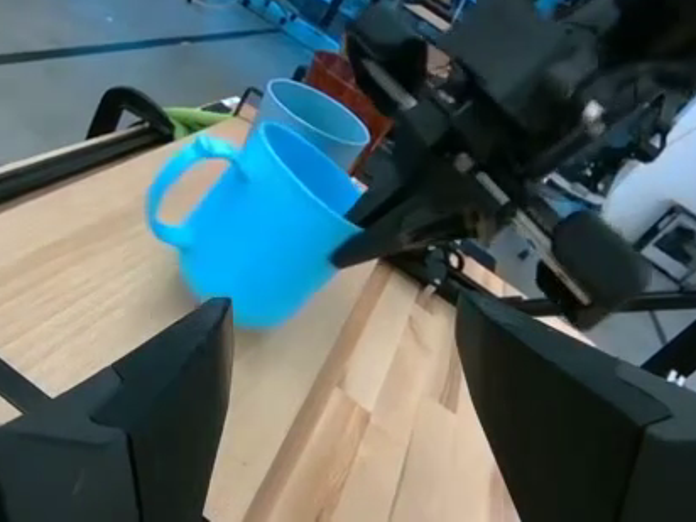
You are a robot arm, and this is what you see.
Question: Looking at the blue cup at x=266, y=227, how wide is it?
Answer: ~100 mm.

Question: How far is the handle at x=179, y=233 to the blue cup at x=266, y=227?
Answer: ~47 mm.

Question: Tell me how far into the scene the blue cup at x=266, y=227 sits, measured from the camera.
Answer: ~271 mm.

